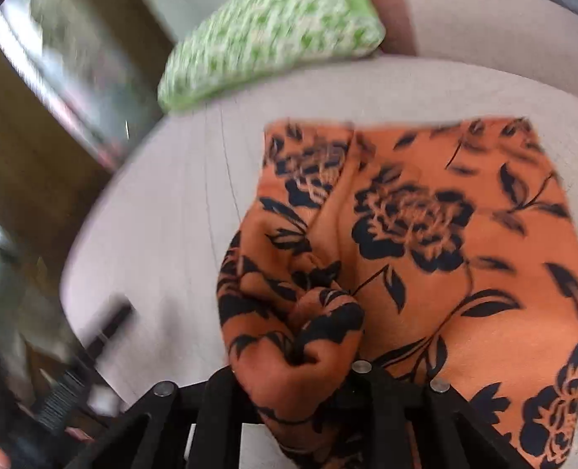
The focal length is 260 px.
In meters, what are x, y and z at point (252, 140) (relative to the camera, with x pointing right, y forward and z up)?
(-0.059, 0.392, 0.151)

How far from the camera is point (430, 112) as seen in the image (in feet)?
1.00

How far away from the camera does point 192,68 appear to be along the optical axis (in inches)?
19.44

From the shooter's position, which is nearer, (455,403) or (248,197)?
(455,403)

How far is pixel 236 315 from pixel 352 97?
0.42 metres

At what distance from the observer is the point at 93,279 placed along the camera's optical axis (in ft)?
1.21

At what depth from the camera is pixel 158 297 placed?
0.28 meters

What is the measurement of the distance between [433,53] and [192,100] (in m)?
0.61

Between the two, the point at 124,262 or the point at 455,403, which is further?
the point at 124,262

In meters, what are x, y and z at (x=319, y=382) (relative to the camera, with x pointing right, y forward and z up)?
(0.008, 0.063, -0.042)

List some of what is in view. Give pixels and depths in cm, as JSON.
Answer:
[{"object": "pale quilted bed", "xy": [158, 223], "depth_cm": 36.4}]

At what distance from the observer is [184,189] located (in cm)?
38.6

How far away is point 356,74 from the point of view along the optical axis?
1.448ft

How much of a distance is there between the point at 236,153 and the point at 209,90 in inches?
11.90

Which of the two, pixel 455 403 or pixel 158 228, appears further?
pixel 158 228

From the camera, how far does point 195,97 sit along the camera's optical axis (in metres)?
0.56

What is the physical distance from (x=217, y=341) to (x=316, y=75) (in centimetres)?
53.4

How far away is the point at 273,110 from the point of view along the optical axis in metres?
0.43
